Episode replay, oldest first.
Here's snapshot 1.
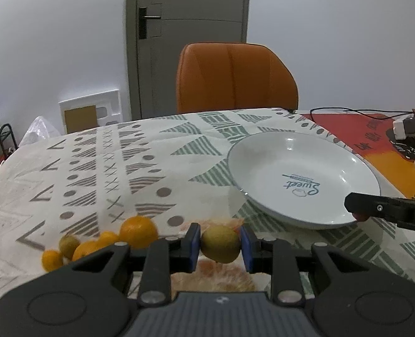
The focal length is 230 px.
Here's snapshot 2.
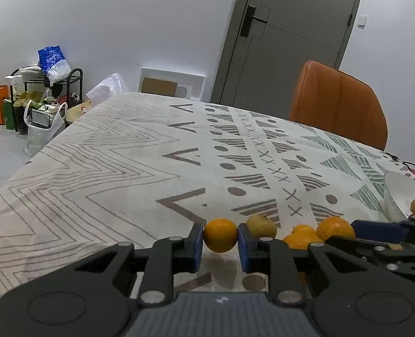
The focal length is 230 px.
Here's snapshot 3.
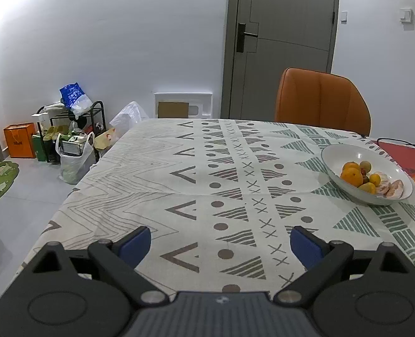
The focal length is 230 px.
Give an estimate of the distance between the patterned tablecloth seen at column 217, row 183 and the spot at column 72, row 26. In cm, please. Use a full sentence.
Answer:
The patterned tablecloth seen at column 217, row 183 and the spot at column 72, row 26 sit about 199.4 cm from each other.
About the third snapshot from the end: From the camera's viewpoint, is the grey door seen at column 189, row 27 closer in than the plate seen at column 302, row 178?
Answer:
No.
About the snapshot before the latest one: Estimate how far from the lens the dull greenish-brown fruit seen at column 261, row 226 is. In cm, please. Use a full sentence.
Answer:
From where the picture was taken, the dull greenish-brown fruit seen at column 261, row 226 is about 17.0 cm away.
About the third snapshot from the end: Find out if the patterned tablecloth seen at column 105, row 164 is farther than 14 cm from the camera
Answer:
Yes.
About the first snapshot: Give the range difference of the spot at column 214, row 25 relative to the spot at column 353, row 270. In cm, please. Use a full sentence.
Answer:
The extra depth of the spot at column 214, row 25 over the spot at column 353, row 270 is 139.1 cm.
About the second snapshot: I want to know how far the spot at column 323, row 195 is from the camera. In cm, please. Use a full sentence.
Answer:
Measured from the camera, the spot at column 323, row 195 is 25.2 cm away.
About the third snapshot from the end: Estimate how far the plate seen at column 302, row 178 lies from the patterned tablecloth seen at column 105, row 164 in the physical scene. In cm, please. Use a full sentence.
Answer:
The distance separating the patterned tablecloth seen at column 105, row 164 and the plate seen at column 302, row 178 is roughly 29.6 cm.
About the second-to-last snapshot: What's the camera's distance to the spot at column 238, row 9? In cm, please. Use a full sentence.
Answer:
The distance from the camera to the spot at column 238, row 9 comes out to 127.4 cm.
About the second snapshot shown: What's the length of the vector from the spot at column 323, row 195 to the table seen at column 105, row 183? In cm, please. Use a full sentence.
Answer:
The table seen at column 105, row 183 lies at a distance from the spot at column 323, row 195 of about 23.8 cm.
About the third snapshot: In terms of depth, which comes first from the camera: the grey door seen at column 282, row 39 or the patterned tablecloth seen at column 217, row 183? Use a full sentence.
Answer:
Of the patterned tablecloth seen at column 217, row 183 and the grey door seen at column 282, row 39, the one nearer the lens is the patterned tablecloth.
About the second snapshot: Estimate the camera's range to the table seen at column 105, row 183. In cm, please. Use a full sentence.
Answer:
The distance from the camera to the table seen at column 105, row 183 is 20.0 cm.
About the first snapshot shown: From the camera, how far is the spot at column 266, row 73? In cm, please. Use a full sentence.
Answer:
The distance from the camera to the spot at column 266, row 73 is 80.1 cm.
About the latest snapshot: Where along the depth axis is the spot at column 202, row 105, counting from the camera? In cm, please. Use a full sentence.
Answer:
The spot at column 202, row 105 sits 179.3 cm from the camera.
